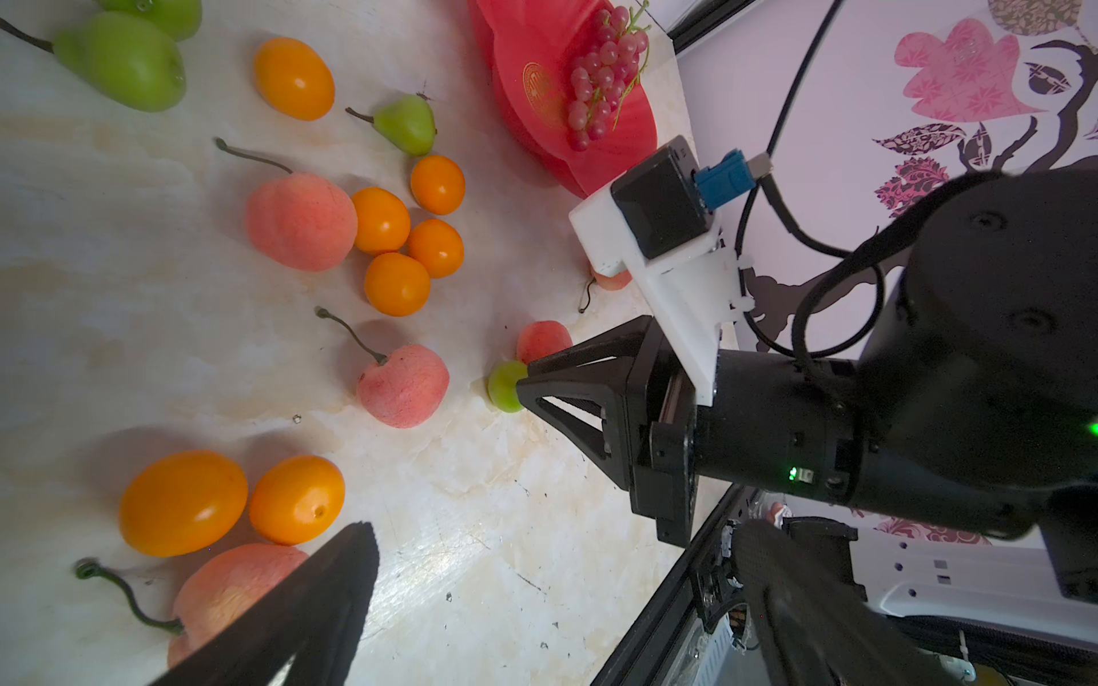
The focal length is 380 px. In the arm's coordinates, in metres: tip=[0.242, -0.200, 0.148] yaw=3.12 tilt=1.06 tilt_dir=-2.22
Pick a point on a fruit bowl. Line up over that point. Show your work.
Fruit bowl: pixel (532, 36)
Spot straight below the gripper: (341, 507)
Offset right in the image ≈ 0.106 m
Offset up in the image ≈ 0.381 m
Image right, in the arm's axes = (cos(yaw), sin(yaw)) = (cos(3.12), sin(3.12)) = (-1.000, 0.022)
Image up, in the arm's axes = (-sin(yaw), cos(yaw)) = (-0.022, -1.000)
Move = offset right * image right + offset up * image up = 0.106 * (-1.000, 0.022) + 0.381 * (-0.022, -1.000) = (-0.114, -0.379) m
Target = tip + move = (0.242, -0.200) + (-0.114, -0.379) = (0.128, -0.579) m
Length of the move = sqrt((-0.114)^2 + (-0.379)^2) = 0.396 m
Lined up before moving (within 0.02 m)? 0.396 >= 0.02, so no
